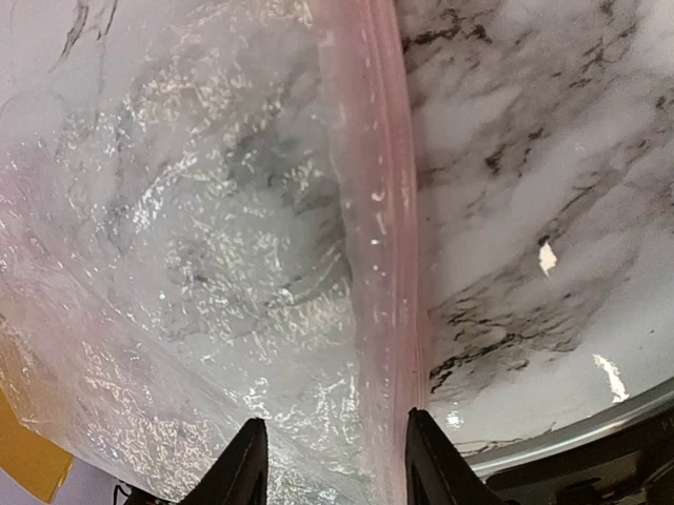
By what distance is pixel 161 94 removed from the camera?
8.4 centimetres

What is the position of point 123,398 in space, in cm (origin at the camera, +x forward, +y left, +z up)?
(19.3, 13.1, -9.5)

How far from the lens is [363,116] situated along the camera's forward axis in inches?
2.83

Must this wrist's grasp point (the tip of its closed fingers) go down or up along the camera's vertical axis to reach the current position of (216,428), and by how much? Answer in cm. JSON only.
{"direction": "down", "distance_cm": 4.5}

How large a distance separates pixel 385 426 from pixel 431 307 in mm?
58

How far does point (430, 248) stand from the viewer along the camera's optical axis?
84 mm

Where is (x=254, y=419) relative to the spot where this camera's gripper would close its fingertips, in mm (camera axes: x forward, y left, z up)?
(-5, 21, 7)

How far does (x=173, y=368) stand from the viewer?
156mm

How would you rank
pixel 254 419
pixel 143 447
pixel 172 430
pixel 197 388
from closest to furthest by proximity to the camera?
pixel 254 419 < pixel 197 388 < pixel 172 430 < pixel 143 447

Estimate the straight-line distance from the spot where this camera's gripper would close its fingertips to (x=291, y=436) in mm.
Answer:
70

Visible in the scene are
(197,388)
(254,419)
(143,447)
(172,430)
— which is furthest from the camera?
(143,447)

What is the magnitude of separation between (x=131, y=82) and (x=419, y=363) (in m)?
0.117

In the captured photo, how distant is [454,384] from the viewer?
0.105 metres

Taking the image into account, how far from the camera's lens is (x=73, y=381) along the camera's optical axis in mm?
208

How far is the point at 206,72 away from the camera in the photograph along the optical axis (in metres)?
0.077

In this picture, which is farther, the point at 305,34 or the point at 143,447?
the point at 143,447

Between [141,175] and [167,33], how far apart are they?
0.146ft

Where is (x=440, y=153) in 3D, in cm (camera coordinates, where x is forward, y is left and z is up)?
(7.2, -2.3, 2.0)

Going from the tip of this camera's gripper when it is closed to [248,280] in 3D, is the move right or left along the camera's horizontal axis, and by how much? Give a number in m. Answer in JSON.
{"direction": "left", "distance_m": 0.026}

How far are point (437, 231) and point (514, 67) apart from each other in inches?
1.59

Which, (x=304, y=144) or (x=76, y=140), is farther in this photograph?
(x=76, y=140)

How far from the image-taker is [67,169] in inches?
4.42

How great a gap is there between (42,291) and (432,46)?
0.749ft

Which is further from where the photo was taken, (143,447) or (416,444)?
(143,447)

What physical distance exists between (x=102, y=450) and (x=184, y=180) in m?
0.281

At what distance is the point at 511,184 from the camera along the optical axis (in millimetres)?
70

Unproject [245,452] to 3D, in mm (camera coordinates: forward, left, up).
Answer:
(73, 19, -47)
